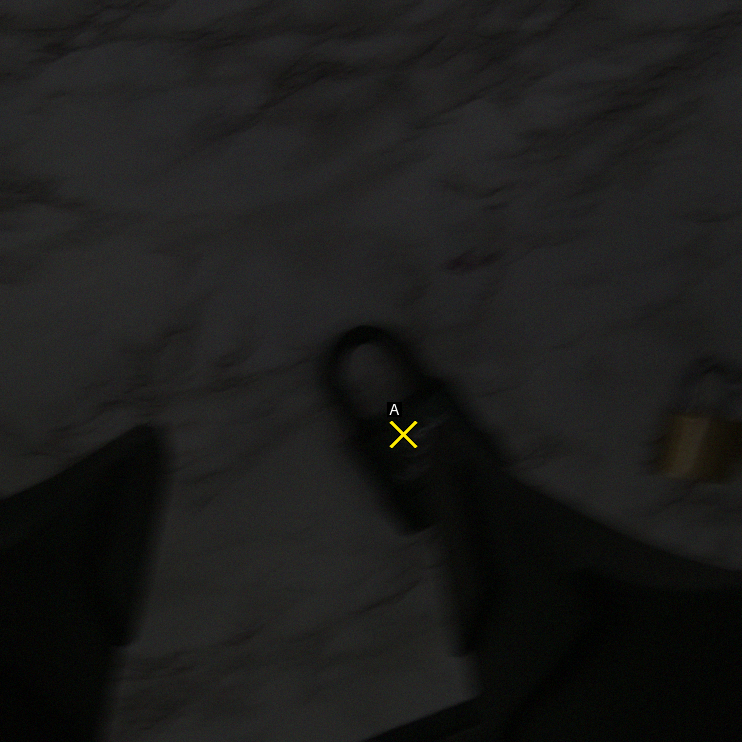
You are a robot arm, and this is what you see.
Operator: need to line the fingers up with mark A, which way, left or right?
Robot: right
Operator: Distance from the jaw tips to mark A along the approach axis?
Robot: 0.066 m
